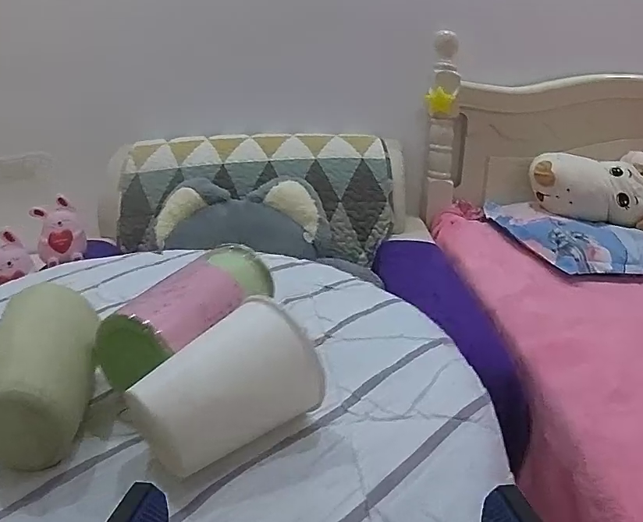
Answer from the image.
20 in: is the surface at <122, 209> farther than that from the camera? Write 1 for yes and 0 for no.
1
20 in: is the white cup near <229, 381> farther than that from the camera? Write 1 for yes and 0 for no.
0
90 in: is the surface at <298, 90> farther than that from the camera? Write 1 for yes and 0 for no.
0
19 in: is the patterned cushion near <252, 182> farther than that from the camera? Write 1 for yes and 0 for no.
1
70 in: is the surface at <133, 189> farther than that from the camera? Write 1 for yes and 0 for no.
0
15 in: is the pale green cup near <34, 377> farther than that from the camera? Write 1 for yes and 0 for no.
0
